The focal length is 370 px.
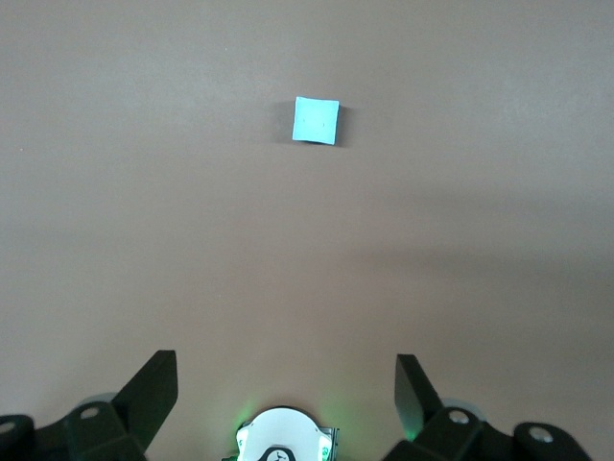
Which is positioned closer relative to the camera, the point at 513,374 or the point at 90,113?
the point at 90,113

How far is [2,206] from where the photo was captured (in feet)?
2.10

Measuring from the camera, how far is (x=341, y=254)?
632 millimetres

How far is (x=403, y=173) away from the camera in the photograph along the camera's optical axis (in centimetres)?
59.4

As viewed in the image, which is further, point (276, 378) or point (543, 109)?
point (276, 378)

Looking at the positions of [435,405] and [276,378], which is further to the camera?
[276,378]

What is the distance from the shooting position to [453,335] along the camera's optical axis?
659 millimetres

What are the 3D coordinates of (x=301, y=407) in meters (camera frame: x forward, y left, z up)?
(0.713, 0.016, -0.333)

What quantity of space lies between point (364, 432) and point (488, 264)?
0.40 metres

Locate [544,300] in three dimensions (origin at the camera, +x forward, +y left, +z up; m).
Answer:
(0.634, -0.403, -0.113)

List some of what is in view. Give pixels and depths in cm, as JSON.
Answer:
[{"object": "sky-blue block", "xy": [317, 120], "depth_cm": 52.4}]

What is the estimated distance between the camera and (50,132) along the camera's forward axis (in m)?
0.60

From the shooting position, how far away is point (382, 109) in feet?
1.88

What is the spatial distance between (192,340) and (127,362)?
0.464ft

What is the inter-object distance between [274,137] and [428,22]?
28.2cm

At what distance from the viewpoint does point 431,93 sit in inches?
22.16

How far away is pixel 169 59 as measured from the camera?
56.8 centimetres

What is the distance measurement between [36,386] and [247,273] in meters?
0.50
